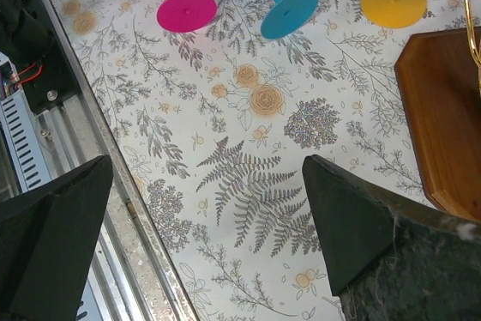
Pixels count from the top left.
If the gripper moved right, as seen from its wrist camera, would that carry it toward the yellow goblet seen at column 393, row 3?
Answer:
yes
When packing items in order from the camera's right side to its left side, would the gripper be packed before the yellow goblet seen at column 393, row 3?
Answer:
no
